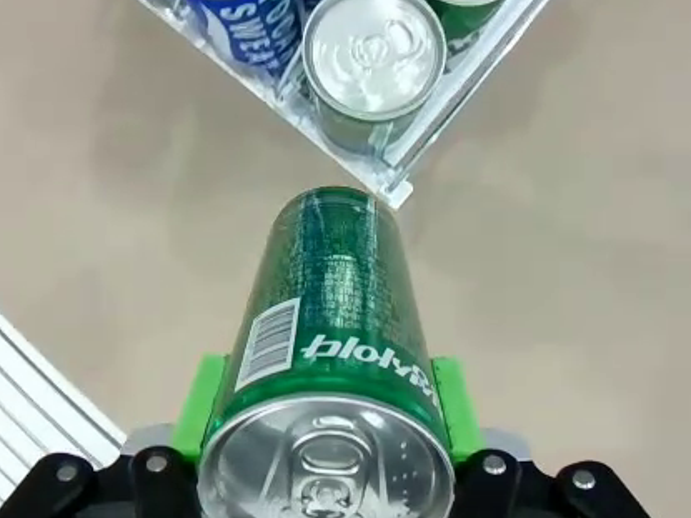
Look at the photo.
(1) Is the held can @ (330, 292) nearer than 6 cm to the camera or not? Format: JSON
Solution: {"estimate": false}
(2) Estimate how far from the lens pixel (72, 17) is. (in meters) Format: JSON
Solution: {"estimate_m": 0.346}
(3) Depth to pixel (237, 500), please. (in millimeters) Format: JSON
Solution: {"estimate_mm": 104}
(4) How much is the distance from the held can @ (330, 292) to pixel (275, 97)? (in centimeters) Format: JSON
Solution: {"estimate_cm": 23.7}
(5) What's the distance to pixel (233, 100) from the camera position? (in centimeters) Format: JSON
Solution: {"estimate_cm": 34.8}
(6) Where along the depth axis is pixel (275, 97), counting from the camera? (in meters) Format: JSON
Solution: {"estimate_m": 0.343}
